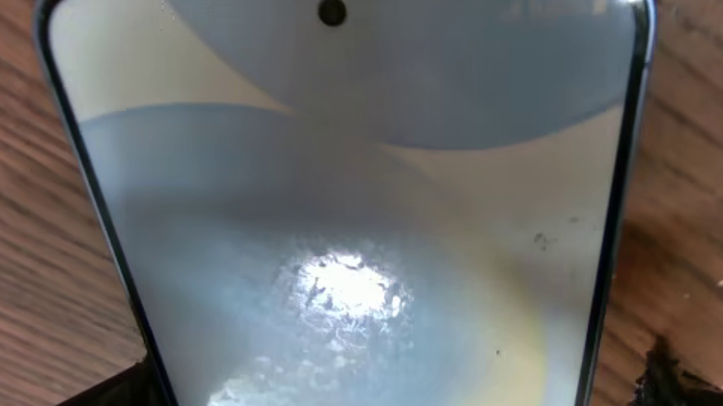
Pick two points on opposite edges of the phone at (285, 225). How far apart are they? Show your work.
Real size ≈ 8.1 cm
Opposite edges: (106, 232), (620, 214)
Size in pixels = √((620 - 106)² + (232 - 214)²) = 514 px
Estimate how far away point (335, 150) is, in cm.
7.0
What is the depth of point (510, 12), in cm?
6.2
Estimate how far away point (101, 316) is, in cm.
9.1
